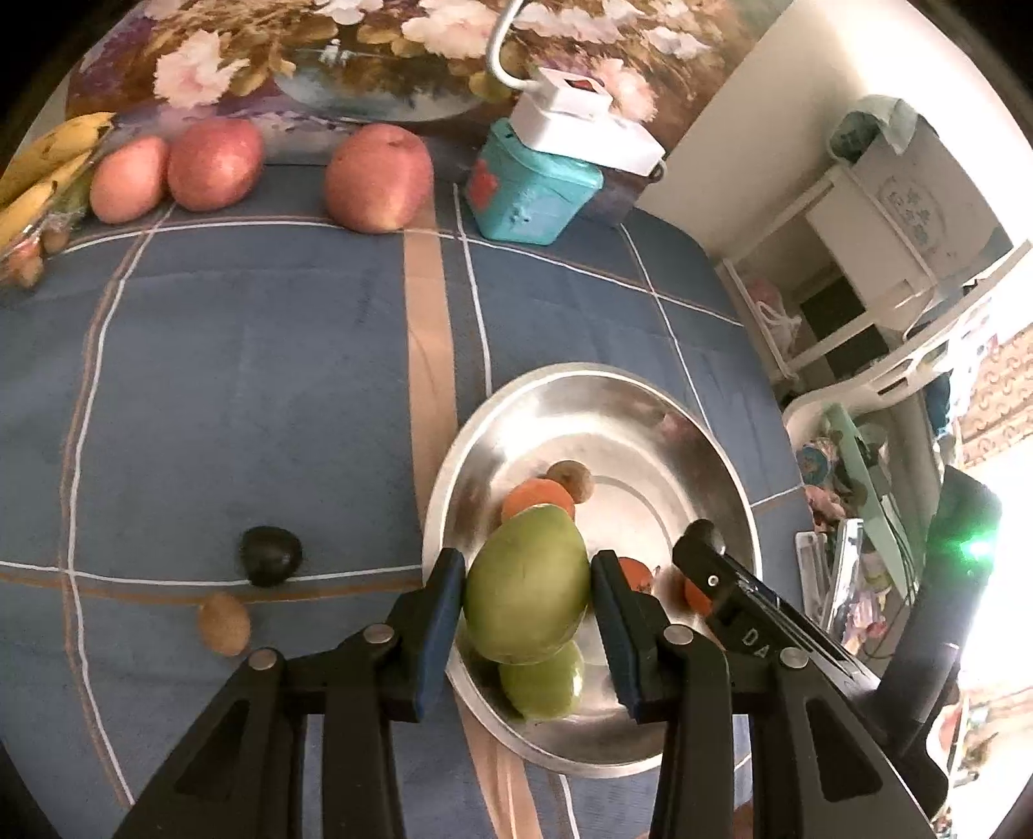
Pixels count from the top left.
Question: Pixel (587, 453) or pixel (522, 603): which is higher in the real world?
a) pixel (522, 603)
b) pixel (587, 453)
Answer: a

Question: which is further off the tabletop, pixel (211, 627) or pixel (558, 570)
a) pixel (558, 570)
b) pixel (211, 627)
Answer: a

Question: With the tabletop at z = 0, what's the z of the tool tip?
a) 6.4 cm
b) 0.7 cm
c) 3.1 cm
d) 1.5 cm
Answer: a

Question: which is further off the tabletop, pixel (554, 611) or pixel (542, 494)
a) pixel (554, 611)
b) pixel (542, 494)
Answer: a

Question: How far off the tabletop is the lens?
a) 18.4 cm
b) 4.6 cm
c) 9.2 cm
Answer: a

